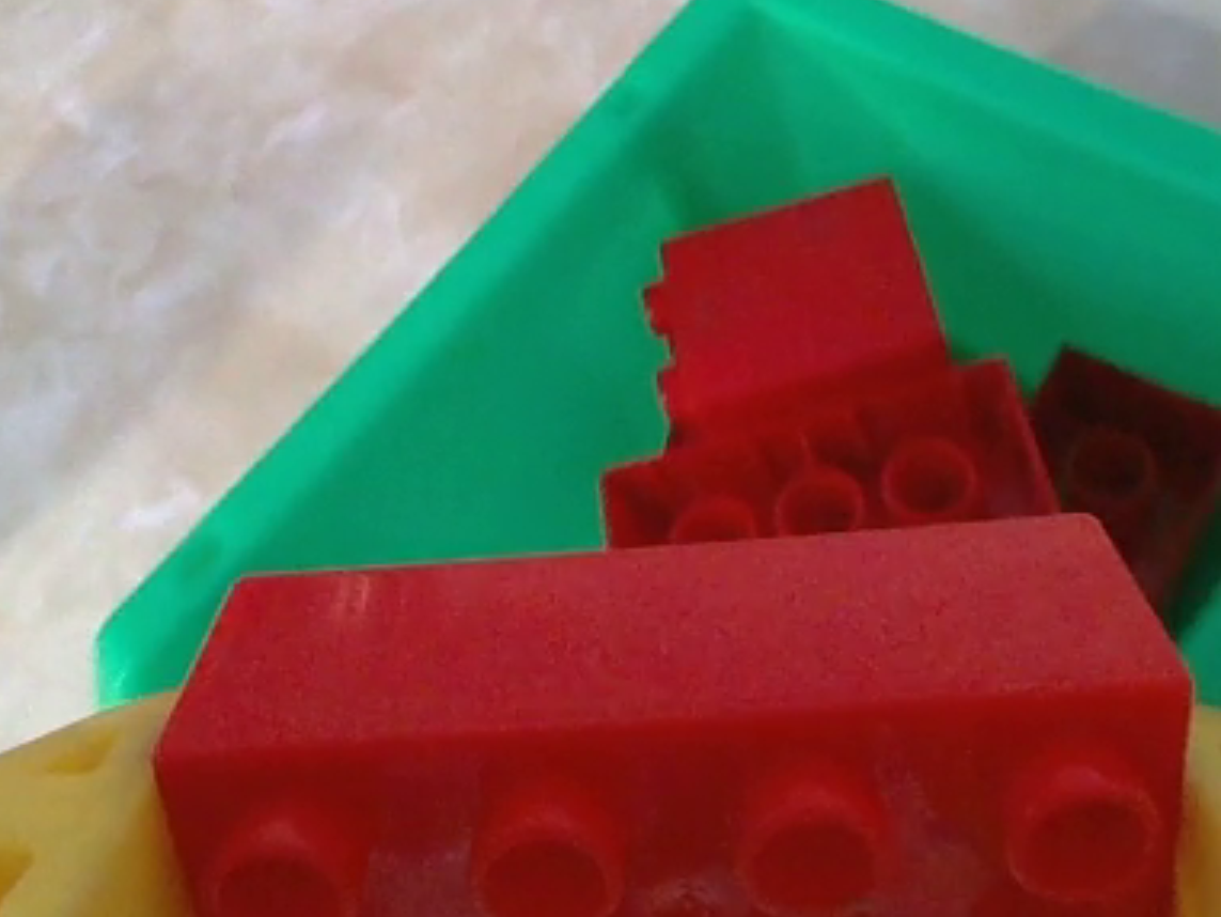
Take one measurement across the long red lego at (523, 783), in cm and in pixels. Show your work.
Physical size ≈ 6.2 cm
Edge pixels: (161, 783), (1180, 783)
Size in the image = 1180 − 161 = 1019 px
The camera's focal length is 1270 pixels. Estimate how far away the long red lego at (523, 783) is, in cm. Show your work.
Depth = focal length × physical size / size in the image = 1270 × 6.2 / 1019 = 7.7 cm
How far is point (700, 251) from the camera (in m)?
0.199
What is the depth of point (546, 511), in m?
0.215
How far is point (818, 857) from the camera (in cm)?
7.5
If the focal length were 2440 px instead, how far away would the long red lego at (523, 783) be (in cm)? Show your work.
Depth = focal length × physical size / size in the image = 2440 × 6.2 / 1019 = 14.8 cm
